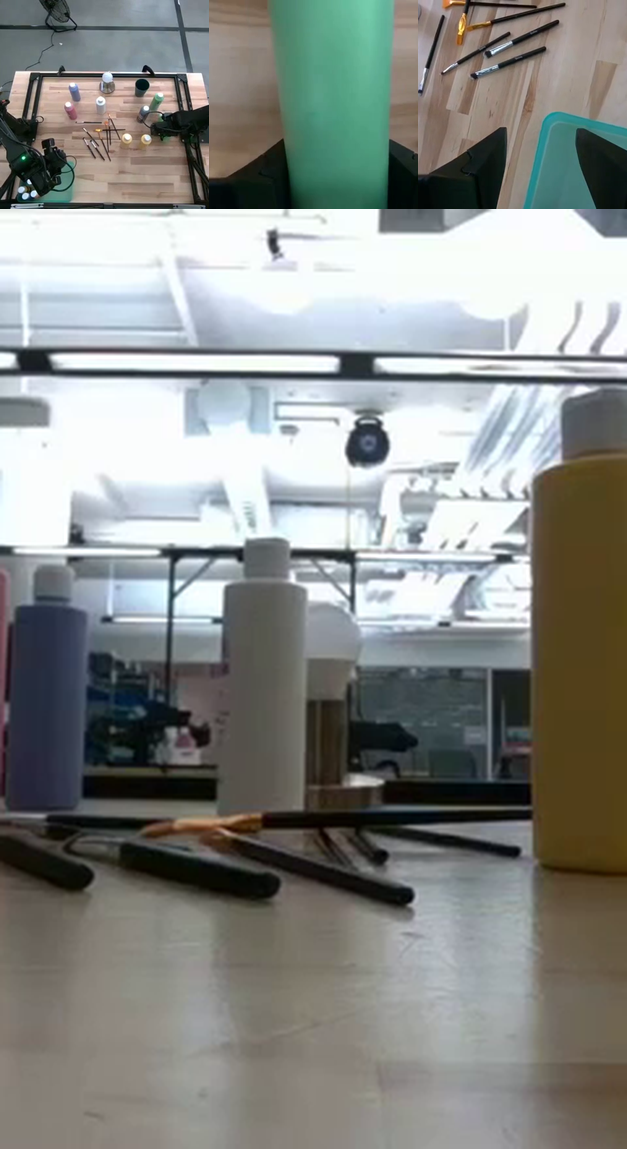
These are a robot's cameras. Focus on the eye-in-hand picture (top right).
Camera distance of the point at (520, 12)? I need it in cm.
32.3
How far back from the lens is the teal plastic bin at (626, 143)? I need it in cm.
27.0
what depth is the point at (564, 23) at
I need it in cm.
30.8
